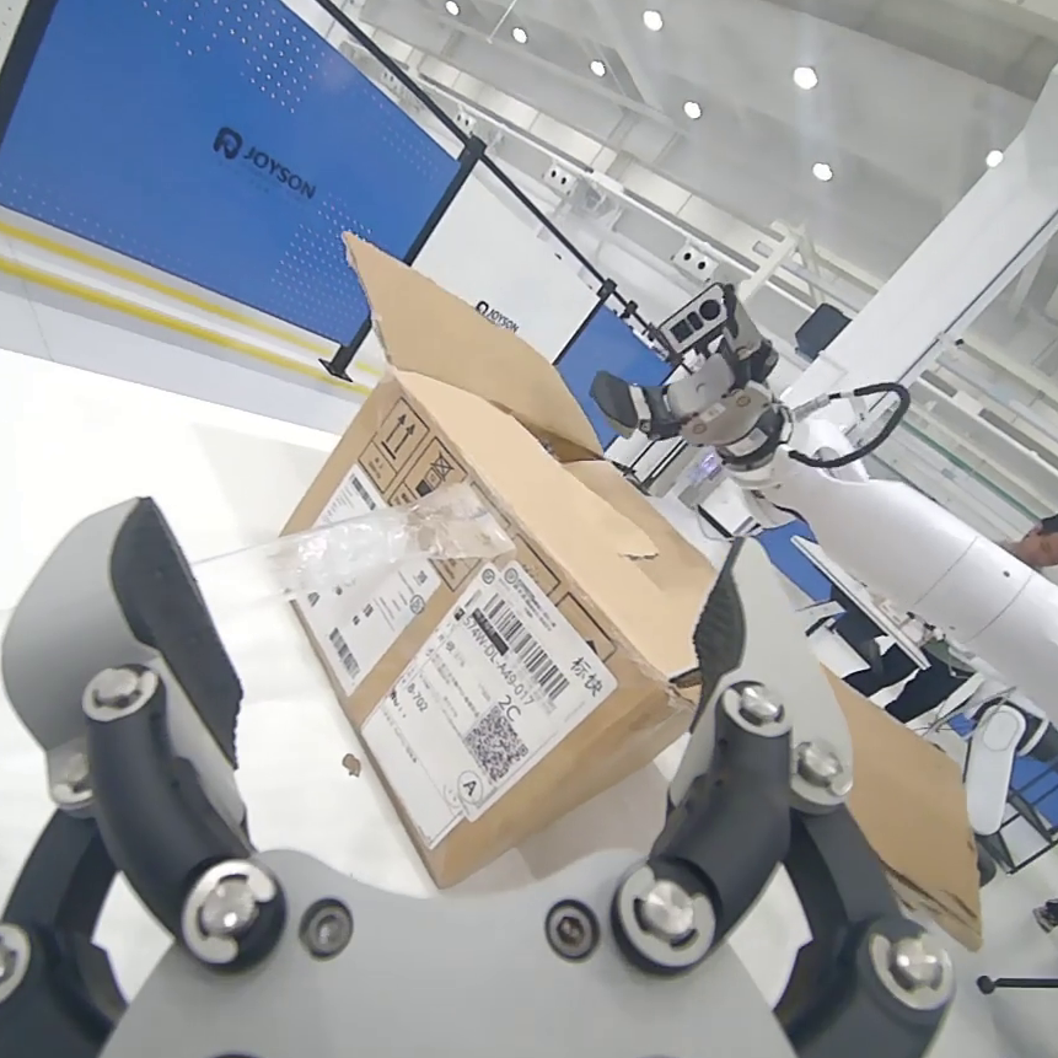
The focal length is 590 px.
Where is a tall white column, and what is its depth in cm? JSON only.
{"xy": [1056, 139], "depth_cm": 329.1}
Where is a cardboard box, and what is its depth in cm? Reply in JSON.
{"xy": [504, 693], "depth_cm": 28.2}
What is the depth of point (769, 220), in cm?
606.9
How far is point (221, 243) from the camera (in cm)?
209.8
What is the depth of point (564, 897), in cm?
6.5
